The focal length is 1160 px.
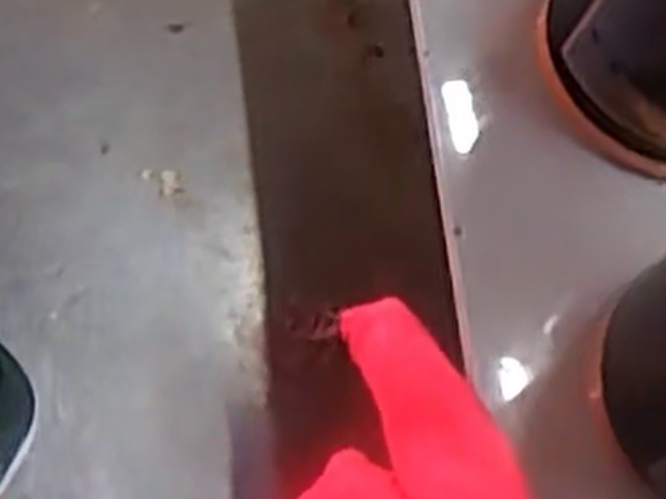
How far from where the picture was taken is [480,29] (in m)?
0.356

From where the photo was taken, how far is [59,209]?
429 millimetres

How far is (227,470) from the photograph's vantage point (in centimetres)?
40.2

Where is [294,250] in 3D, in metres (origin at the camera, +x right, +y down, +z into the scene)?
(-0.015, 0.000, 0.444)

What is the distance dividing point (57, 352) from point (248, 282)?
75 mm

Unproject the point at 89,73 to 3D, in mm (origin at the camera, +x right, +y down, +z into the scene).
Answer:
(-96, -70, 454)

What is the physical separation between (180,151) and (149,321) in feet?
0.232

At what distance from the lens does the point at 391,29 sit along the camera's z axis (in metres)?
0.497

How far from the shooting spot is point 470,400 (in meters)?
0.308

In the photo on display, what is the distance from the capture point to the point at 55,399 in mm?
407

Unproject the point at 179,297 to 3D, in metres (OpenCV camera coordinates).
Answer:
(-0.057, 0.018, 0.427)

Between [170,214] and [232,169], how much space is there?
3.1cm

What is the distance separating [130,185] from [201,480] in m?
0.116

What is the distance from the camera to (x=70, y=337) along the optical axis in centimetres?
41.5

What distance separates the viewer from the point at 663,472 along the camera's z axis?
0.950ft

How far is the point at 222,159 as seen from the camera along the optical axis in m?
0.453

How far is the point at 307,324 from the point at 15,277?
0.109m

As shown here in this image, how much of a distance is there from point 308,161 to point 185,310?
0.265ft
